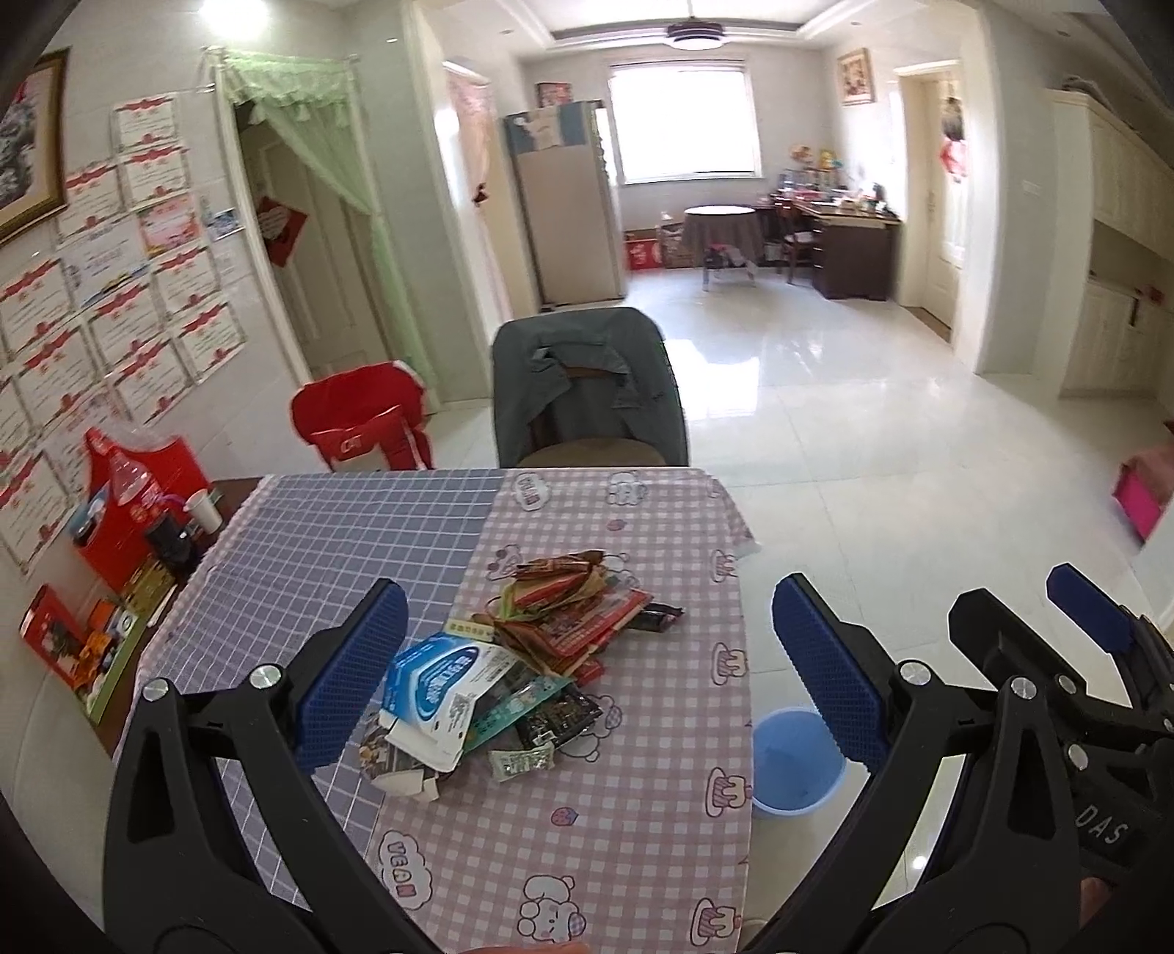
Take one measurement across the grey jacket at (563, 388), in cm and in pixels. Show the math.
Physical span ≈ 51.4 cm
Edge pixels: (494, 390), (676, 386)
Apparent span = √((676 − 494)² + (390 − 386)²) = 182 px
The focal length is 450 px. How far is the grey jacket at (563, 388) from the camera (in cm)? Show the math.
Depth = focal length × physical span / apparent span = 450 × 51.4 / 182 = 127.1 cm
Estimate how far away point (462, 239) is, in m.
2.081
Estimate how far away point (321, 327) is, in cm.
213.0
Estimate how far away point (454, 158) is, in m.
1.952
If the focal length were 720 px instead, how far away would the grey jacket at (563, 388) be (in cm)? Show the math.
Depth = focal length × physical span / apparent span = 720 × 51.4 / 182 = 203.3 cm
